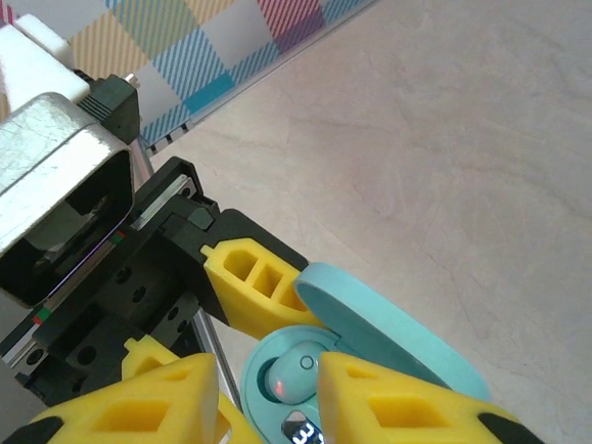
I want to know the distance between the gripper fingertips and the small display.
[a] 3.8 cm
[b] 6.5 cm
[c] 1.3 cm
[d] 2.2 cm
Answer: a
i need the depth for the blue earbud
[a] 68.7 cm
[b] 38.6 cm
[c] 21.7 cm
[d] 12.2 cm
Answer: d
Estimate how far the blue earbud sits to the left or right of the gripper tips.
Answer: 0.8 cm right
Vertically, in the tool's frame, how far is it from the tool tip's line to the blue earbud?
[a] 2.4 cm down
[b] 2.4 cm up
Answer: a
